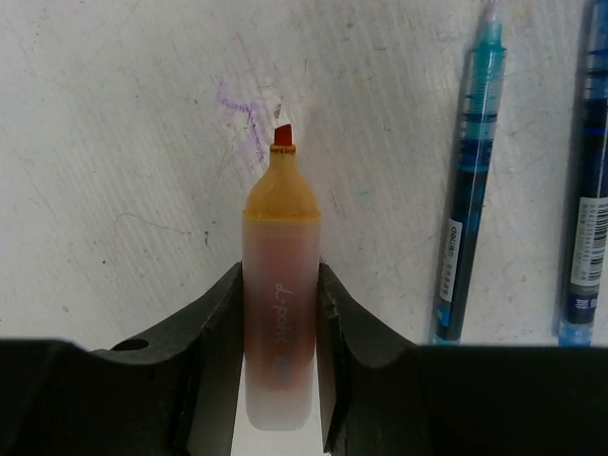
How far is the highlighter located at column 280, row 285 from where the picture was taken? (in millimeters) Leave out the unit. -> 119
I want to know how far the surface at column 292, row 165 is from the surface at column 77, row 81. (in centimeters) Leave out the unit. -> 9.0
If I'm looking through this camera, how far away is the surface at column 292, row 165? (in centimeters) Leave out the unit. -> 11.2
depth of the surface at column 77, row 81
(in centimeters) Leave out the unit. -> 14.0
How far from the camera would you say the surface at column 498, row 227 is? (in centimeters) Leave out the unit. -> 13.3
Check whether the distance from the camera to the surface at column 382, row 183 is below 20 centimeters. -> Yes.
